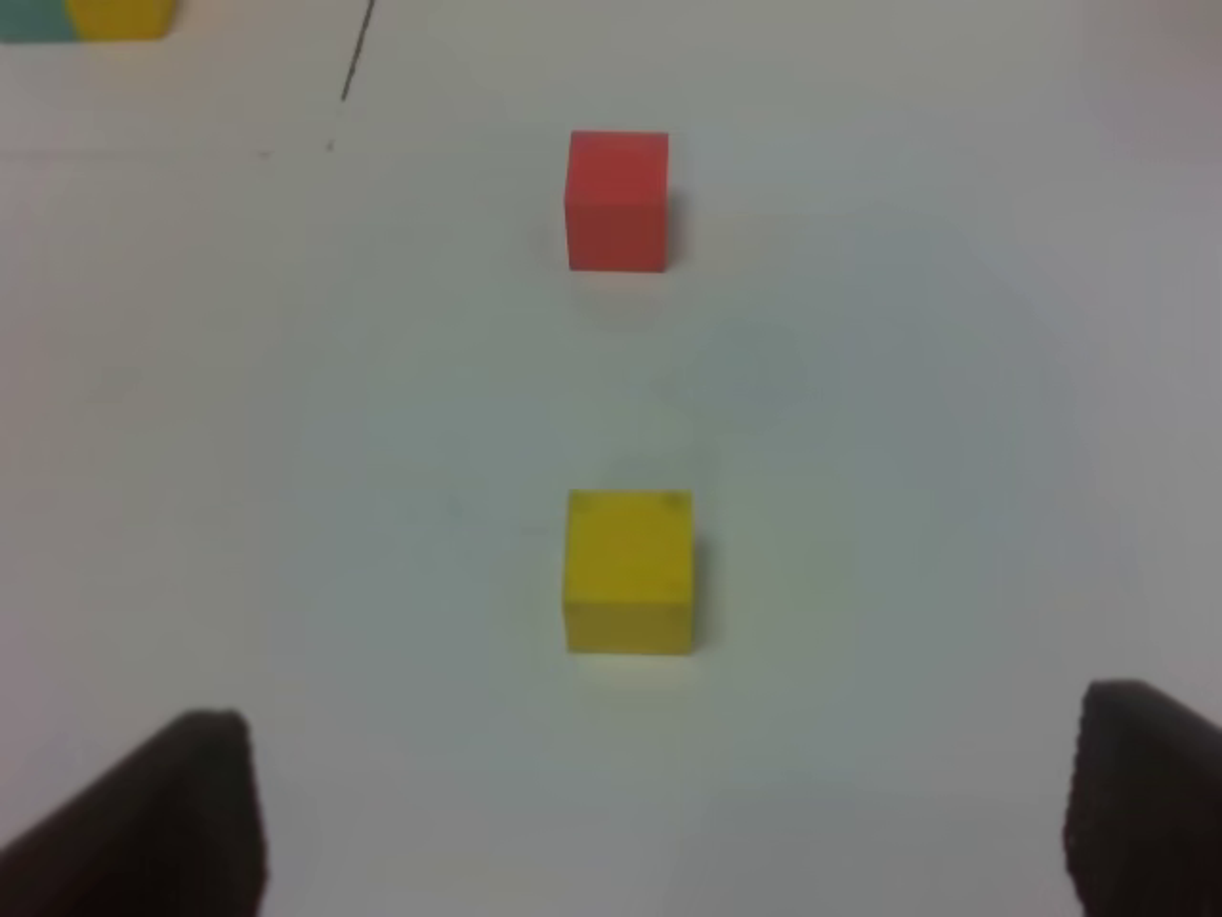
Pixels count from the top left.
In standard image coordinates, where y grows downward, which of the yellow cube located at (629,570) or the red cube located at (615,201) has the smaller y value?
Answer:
The red cube
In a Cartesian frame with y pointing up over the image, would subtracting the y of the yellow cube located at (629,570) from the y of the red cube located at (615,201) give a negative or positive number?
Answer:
Positive
